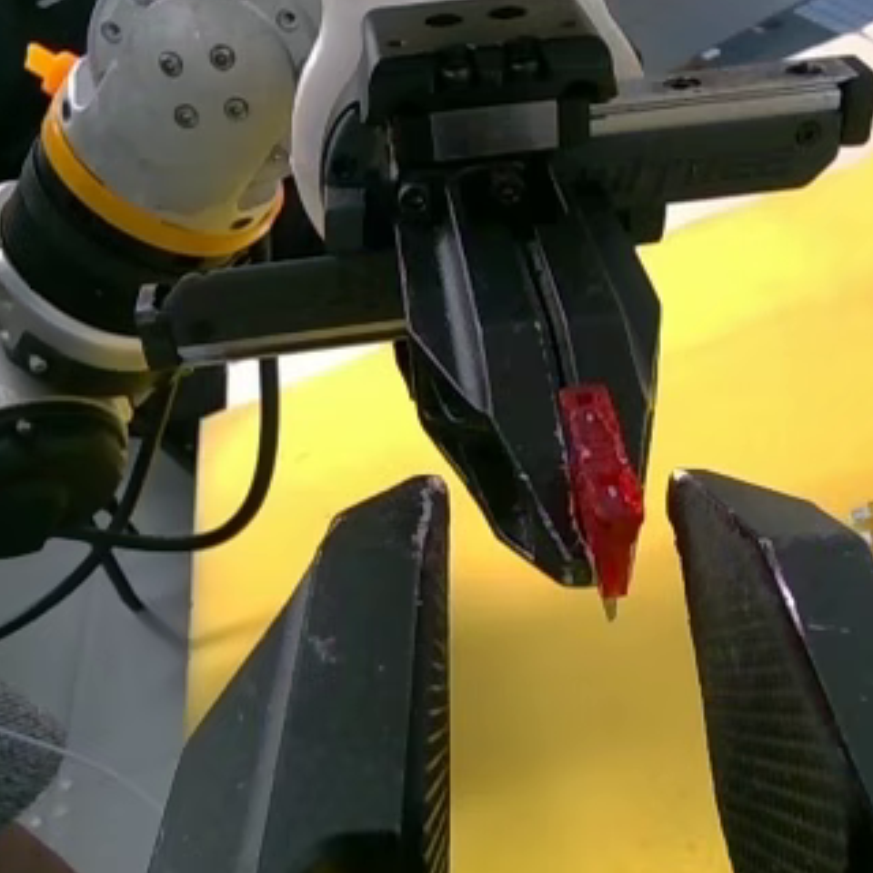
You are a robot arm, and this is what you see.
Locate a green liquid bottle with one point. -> not in the image
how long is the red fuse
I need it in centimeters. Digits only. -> 2.4
